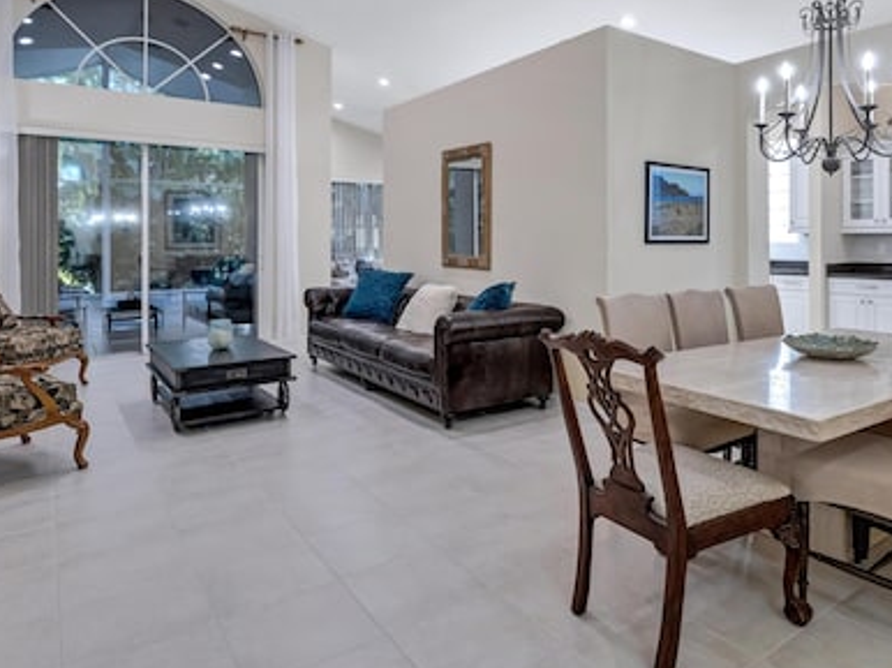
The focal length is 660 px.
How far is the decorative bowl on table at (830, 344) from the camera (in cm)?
262.7
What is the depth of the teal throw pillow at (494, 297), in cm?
467.2
